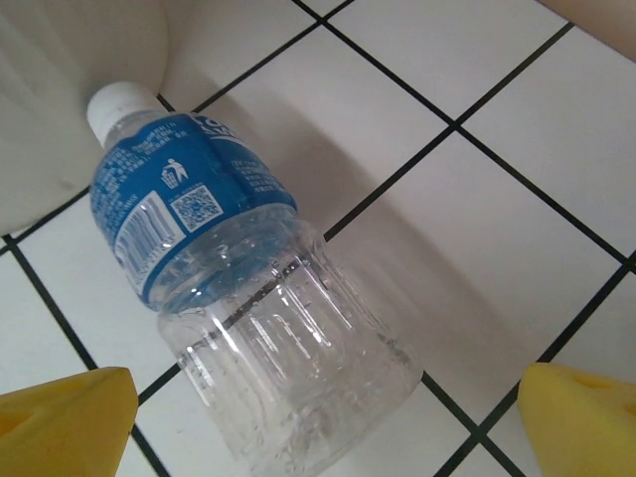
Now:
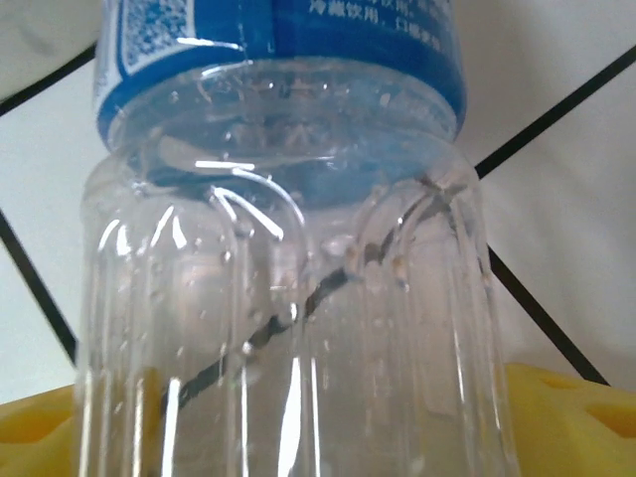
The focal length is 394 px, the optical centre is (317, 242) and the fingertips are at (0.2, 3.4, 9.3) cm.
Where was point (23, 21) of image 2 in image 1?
[58, 176]
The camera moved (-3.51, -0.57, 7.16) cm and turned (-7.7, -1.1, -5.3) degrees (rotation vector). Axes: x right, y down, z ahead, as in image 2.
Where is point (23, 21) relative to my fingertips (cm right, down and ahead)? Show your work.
Match in image 1: (58, 176)
Lens distortion: small
With the camera's turn undone = (58, 176) rotated by (7.7, 1.1, 5.3) degrees = (69, 97)
Parallax in y = 97 − 21 = 76 px
Pixels from centre = 97 − 242 = -145 px
Depth = (focal length × move down − pixels from centre × move ahead) ÷ parallax = (394 × (-0.57) − (-145) × 7.16) ÷ 76 = (-224.58 − (-1038.2)) ÷ 76 = 813.62 ÷ 76 = 10.7 cm
Right of the camera ≈ -8.1 cm
Down from the camera ≈ -6.1 cm
Offset = (right, down, depth) − fingertips = (-8.1, -6.1, 10.7) − (0.2, 3.4, 9.3) = (-8.3, -9.5, 1.4) cm
Between the fingers? no
